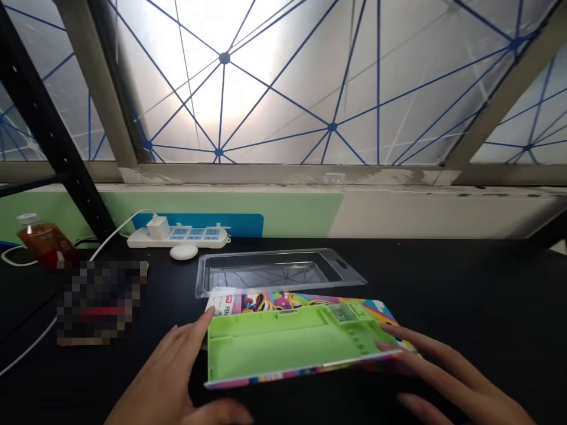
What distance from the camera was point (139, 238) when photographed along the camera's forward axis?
37.7cm

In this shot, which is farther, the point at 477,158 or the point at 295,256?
the point at 477,158

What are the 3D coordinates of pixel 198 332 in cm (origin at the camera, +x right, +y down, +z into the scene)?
(-9.3, 17.7, 19.2)

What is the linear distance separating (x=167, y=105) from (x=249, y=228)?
0.419 metres

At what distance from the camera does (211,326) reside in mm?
242

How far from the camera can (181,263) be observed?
37.5cm

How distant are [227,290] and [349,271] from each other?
0.230m

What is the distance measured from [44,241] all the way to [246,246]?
447 mm

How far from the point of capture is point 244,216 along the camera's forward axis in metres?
0.481

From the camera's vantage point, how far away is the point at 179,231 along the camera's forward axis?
0.430m

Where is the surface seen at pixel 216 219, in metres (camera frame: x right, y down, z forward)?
(-0.179, 0.027, 0.469)

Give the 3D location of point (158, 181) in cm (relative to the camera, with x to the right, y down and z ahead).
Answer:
(-32.5, -10.8, 42.6)

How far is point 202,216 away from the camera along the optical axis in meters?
0.453

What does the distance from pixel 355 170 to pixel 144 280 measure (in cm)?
59.8

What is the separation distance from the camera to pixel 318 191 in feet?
1.578

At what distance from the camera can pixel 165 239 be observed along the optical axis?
0.391m

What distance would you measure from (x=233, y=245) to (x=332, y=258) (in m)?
0.226

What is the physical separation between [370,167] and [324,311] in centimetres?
45.4

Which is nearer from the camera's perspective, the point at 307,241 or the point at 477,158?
the point at 307,241

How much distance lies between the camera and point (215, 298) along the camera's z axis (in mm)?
300
